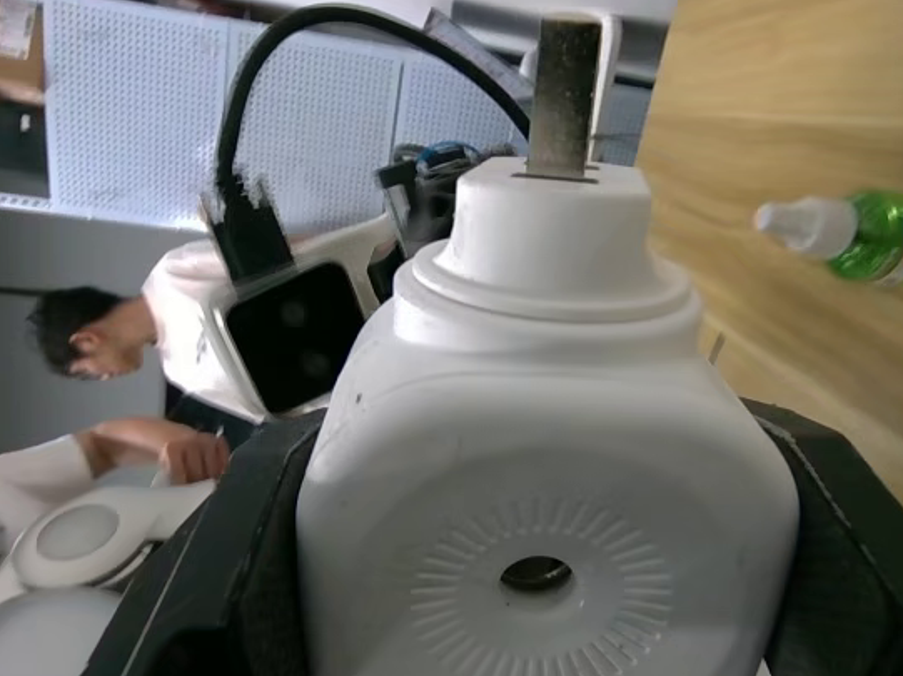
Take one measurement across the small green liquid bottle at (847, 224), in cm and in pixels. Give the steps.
True size ≈ 3.7 cm
Endpoints: (840, 275), (851, 197)
Size in pixels = √((851 − 840)² + (275 − 197)²) = 79 px
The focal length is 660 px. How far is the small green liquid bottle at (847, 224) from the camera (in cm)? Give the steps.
Distance = focal length × true size / size in pixels = 660 × 3.7 / 79 = 30.9 cm
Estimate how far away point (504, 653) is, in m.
0.078
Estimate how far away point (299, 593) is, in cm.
7.5
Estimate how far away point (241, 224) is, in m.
0.198
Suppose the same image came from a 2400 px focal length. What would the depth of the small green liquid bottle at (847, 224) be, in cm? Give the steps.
Distance = focal length × true size / size in pixels = 2400 × 3.7 / 79 = 112.4 cm
